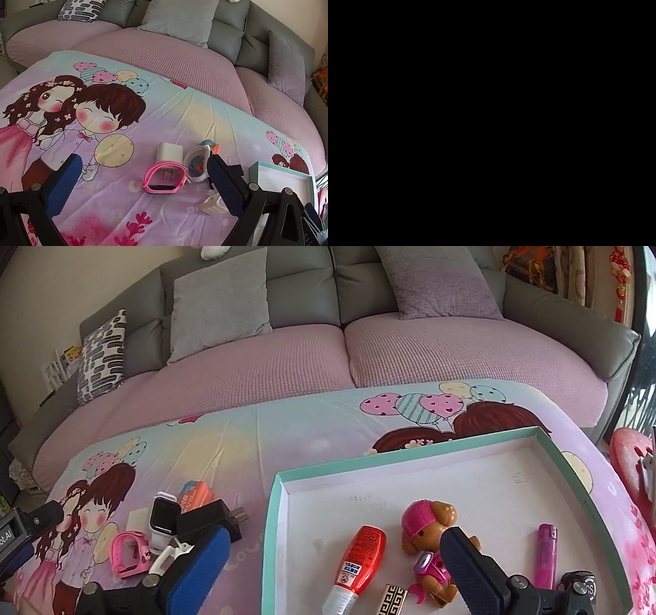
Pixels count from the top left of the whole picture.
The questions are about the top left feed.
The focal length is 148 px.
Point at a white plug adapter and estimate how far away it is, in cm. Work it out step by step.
Pixel: (169, 152)
Edge pixels: (156, 152), (183, 154)
Apparent size = sqrt((183 - 156)^2 + (154 - 152)^2) = 27 px
Real size: about 4.3 cm
Depth = focal length * real size / apparent size = 148 * 4.3 / 27 = 23.6 cm
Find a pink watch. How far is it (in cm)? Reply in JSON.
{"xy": [163, 178], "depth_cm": 20.7}
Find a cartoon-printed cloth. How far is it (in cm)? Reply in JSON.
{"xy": [120, 200], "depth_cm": 18.0}
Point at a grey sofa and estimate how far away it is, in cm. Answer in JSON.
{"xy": [228, 42], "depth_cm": 74.4}
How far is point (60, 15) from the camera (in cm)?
81.9
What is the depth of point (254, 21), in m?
0.66
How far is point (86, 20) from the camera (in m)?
0.80
